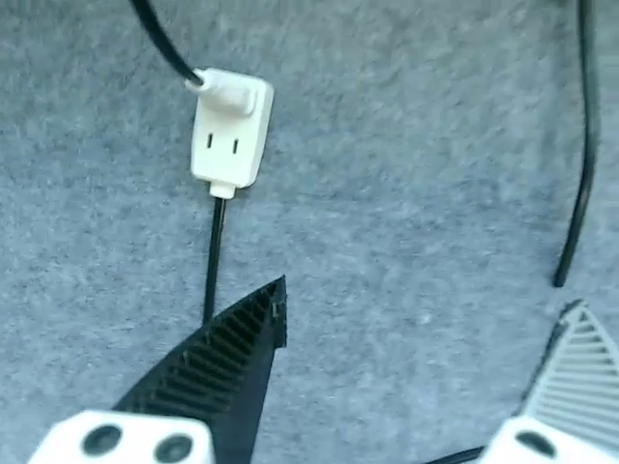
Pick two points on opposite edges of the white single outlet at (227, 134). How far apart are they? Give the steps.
Actual size ≈ 3.2 cm
Endpoints: (194, 129), (265, 141)
Size in the image = √((265 - 194)² + (141 - 129)²) = 72 px
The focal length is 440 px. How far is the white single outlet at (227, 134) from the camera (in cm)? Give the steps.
Depth = focal length × actual size / size in the image = 440 × 3.2 / 72 = 19.6 cm
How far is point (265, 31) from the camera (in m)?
0.198
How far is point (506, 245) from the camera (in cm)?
20.3
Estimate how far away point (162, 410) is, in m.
0.083
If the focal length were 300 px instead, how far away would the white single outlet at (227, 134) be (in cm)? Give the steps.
Depth = focal length × actual size / size in the image = 300 × 3.2 / 72 = 13.3 cm
